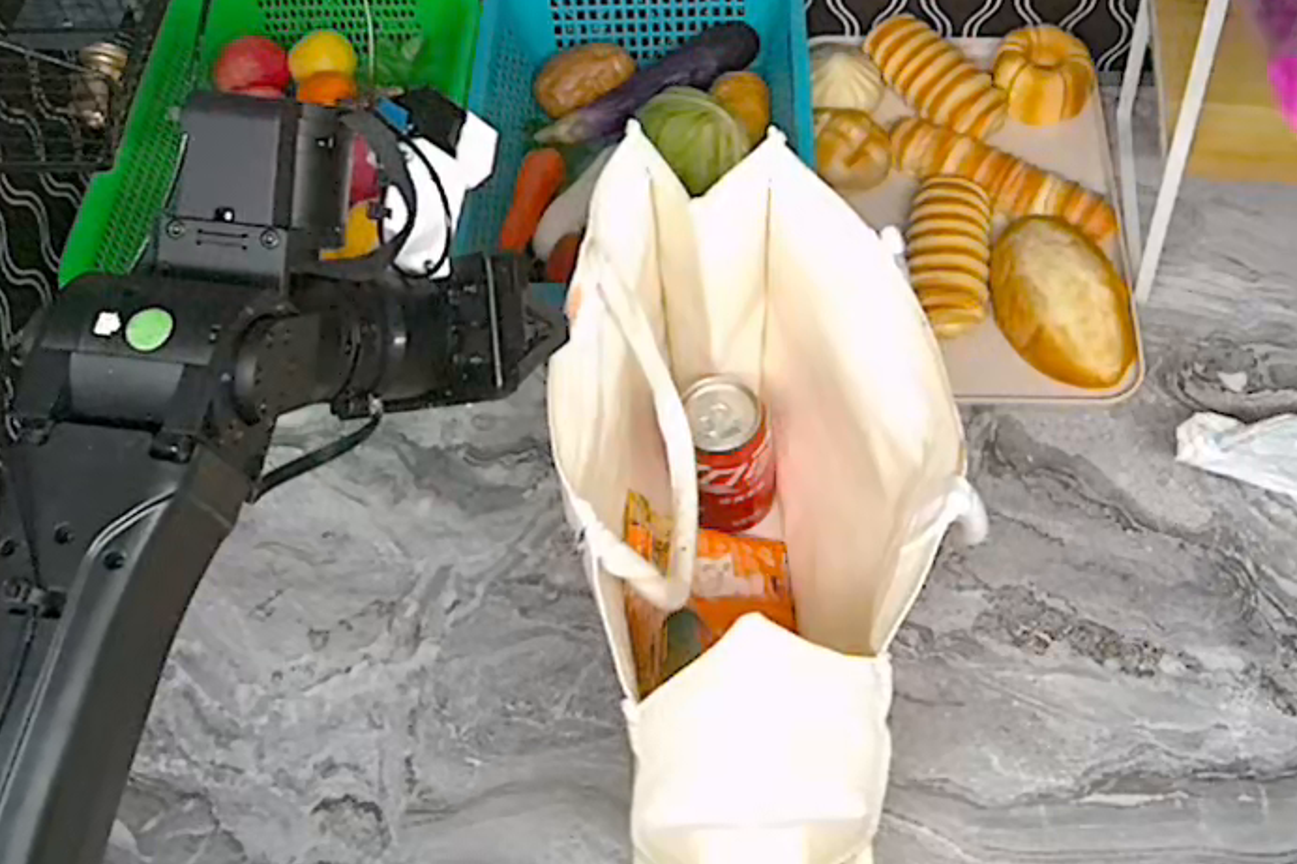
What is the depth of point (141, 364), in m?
0.47
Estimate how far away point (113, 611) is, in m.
0.44
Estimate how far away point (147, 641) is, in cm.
45.3
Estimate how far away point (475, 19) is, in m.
1.15
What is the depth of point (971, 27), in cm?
123.2
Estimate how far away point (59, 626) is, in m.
0.43
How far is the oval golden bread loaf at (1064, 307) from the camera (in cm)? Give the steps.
Edges: (1021, 222), (1106, 392)
True size ≈ 14.1 cm
Size in pixels = sqrt((1106 - 1021)^2 + (392 - 222)^2) = 190 px
Focal length ≈ 1400 px
Distance = focal length * true size / size in pixels = 1400 * 14.1 / 190 = 103.9 cm
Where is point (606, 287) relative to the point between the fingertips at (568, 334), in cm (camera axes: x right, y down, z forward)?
1.6, -2.3, 2.3
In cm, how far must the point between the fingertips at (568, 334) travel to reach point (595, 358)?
3.9
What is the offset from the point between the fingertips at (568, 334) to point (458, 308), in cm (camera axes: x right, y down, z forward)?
-3.4, -1.9, -9.5
